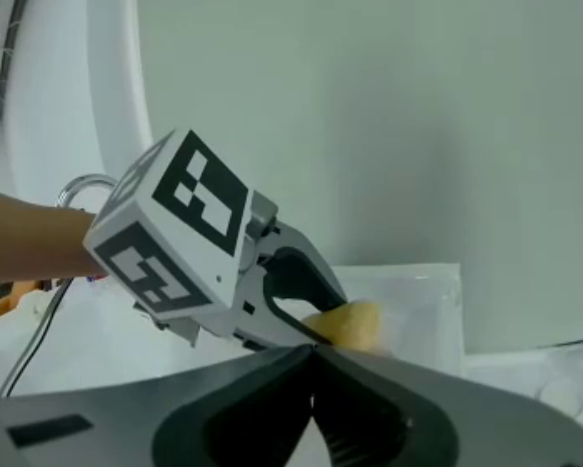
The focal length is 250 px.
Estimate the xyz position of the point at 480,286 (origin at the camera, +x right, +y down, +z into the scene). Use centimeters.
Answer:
(40.7, 11.9, 45.6)

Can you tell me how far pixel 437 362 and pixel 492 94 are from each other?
44.6cm

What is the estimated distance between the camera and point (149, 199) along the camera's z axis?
0.10m

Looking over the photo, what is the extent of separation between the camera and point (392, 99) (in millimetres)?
410

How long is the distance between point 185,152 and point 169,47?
72.3cm

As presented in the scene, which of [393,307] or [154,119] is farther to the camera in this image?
[154,119]

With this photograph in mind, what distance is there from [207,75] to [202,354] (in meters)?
0.61

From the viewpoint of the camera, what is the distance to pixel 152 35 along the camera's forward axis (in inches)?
23.03

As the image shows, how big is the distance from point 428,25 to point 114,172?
81.9 centimetres

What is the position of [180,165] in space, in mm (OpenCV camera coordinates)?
(-53, -32, 114)

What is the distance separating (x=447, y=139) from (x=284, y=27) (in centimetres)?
40.6

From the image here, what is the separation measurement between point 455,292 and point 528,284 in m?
0.36

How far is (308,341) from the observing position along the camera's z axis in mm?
180

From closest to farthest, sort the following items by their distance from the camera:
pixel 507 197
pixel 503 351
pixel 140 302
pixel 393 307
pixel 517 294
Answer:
pixel 140 302
pixel 393 307
pixel 507 197
pixel 517 294
pixel 503 351

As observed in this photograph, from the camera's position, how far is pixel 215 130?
0.60m

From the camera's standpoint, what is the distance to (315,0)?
39.2 cm

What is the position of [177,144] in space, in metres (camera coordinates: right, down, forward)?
(-0.057, -0.044, 0.116)

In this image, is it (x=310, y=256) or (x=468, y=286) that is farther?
(x=468, y=286)

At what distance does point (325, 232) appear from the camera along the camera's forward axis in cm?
57.1

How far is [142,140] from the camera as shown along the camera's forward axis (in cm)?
68.5

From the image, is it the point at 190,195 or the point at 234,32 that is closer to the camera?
the point at 190,195

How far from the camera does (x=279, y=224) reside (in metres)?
0.21

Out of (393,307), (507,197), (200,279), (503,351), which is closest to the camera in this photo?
(200,279)
